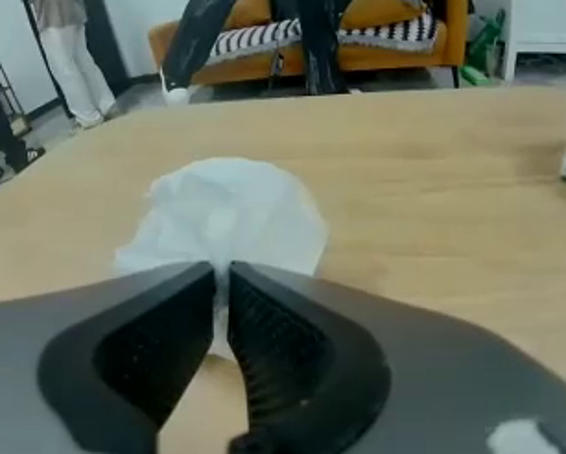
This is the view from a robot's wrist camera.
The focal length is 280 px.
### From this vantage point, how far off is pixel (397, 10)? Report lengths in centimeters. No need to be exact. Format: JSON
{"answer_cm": 94}

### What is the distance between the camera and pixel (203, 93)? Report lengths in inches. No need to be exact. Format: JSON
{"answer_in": 66}

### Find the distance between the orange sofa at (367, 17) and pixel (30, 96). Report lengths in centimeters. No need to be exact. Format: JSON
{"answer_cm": 311}

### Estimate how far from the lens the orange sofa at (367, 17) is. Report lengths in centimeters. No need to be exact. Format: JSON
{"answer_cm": 97}

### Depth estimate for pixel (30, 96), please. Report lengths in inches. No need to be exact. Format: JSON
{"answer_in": 75}

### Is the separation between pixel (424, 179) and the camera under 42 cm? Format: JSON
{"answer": true}

